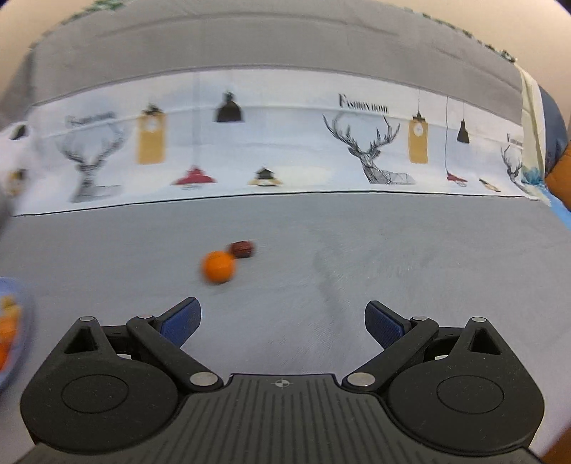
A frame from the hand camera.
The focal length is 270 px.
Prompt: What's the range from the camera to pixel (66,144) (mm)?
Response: 436 mm

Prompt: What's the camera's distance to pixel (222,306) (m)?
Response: 0.27 m

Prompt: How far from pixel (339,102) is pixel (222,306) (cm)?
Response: 48 cm

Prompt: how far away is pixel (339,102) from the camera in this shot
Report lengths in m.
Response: 0.52 m

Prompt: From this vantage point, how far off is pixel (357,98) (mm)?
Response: 523 mm

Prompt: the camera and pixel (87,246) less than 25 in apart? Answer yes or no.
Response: Yes

